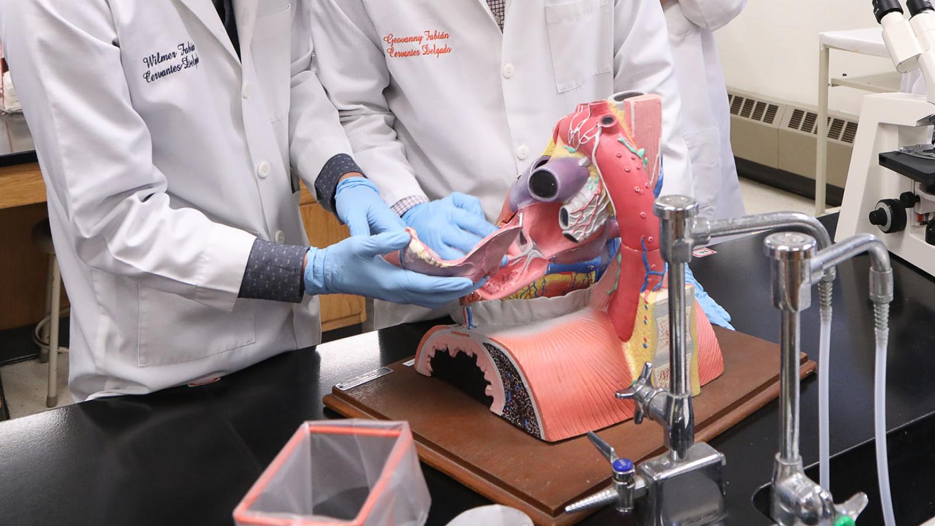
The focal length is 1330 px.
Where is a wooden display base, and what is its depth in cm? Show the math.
Location: (545, 462)
Edges: (328, 405), (814, 368)
Apparent span = √((814 − 328)² + (405 − 368)²) = 487 px
Actual span ≈ 52.8 cm
Distance = focal length × actual span ÷ apparent span = 1330 × 52.8 ÷ 487 = 144.2 cm
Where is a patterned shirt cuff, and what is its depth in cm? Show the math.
Location: (274, 272)
Edges: (238, 295), (308, 250)
Apparent span = √((308 − 238)² + (295 − 250)²) = 83 px
Actual span ≈ 9.6 cm
Distance = focal length × actual span ÷ apparent span = 1330 × 9.6 ÷ 83 = 153.8 cm
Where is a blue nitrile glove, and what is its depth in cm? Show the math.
Location: (378, 272)
Edges: (308, 259), (477, 287)
Apparent span = √((477 − 308)² + (287 − 259)²) = 171 px
Actual span ≈ 19.3 cm
Distance = focal length × actual span ÷ apparent span = 1330 × 19.3 ÷ 171 = 150.1 cm
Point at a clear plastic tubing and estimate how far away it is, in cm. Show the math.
Location: (824, 387)
Edges: (824, 281), (824, 488)
Apparent span = 488 − 281 = 207 px
Actual span ≈ 19.0 cm
Distance = focal length × actual span ÷ apparent span = 1330 × 19.0 ÷ 207 = 122.1 cm
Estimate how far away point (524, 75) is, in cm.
174.3
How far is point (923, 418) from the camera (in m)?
1.460
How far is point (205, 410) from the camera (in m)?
1.539
